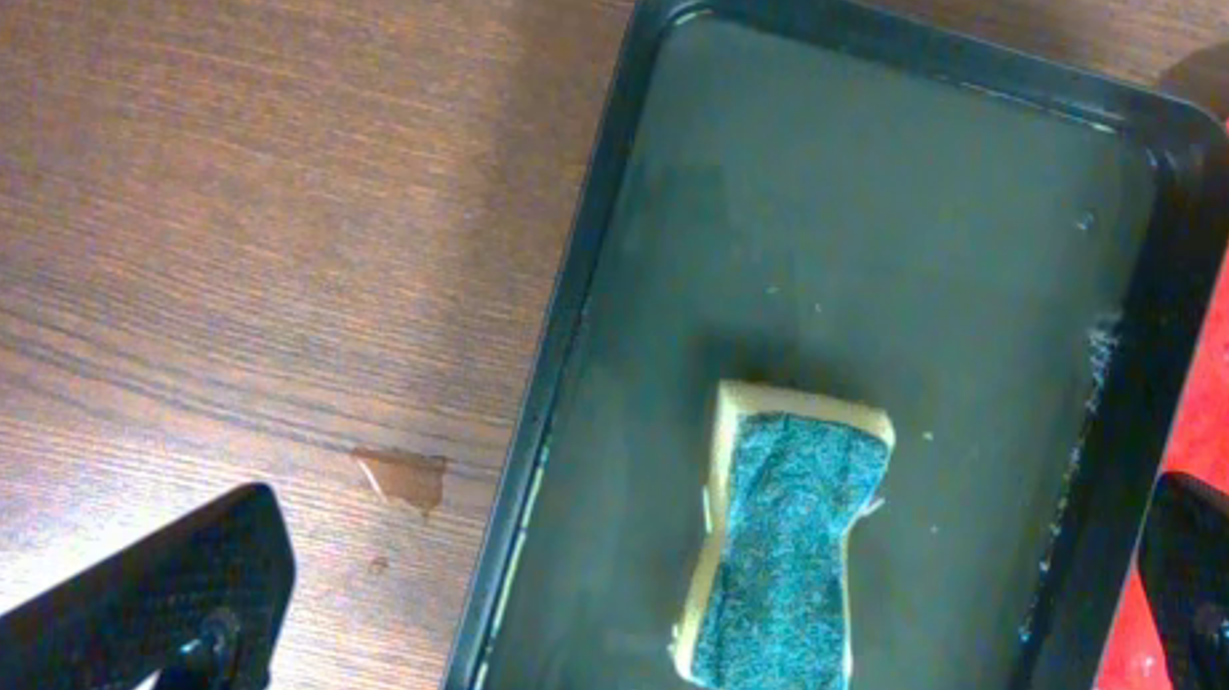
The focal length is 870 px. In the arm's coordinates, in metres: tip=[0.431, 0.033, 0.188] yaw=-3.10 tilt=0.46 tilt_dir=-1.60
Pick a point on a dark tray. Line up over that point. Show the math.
Dark tray: pixel (907, 217)
Spot straight below the gripper: (700, 321)
Error right in the image ≈ 0.069 m
Error up in the image ≈ 0.035 m
Image right, in the arm's axes = (cos(yaw), sin(yaw)) = (cos(-3.10), sin(-3.10)) = (-0.999, -0.042)
Image up, in the arm's axes = (-sin(yaw), cos(yaw)) = (0.042, -0.999)
Move = error right × image right + error up × image up = 0.069 × (-0.999, -0.042) + 0.035 × (0.042, -0.999) = (-0.067, -0.038) m
New position = tip + move = (0.431, 0.033) + (-0.067, -0.038) = (0.364, -0.005) m
Length of the move = √((-0.067)² + (-0.038)²) = 0.077 m
Lined up before moving (within 0.02 m)? 0.077 ≥ 0.02, so no
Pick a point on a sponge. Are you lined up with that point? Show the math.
Sponge: pixel (801, 459)
Spot straight below the gripper: (700, 321)
Error right in the image ≈ 0.030 m
Error up in the image ≈ -0.039 m
Image right, in the arm's axes = (cos(yaw), sin(yaw)) = (cos(-3.10), sin(-3.10)) = (-0.999, -0.042)
Image up, in the arm's axes = (-sin(yaw), cos(yaw)) = (0.042, -0.999)
Move = error right × image right + error up × image up = 0.030 × (-0.999, -0.042) + (-0.039) × (0.042, -0.999) = (-0.032, 0.038) m
New position = tip + move = (0.431, 0.033) + (-0.032, 0.038) = (0.399, 0.071) m
Length of the move = √((-0.032)² + 0.038²) = 0.050 m
Lined up (within 0.02 m)? 0.050 ≥ 0.02, so no
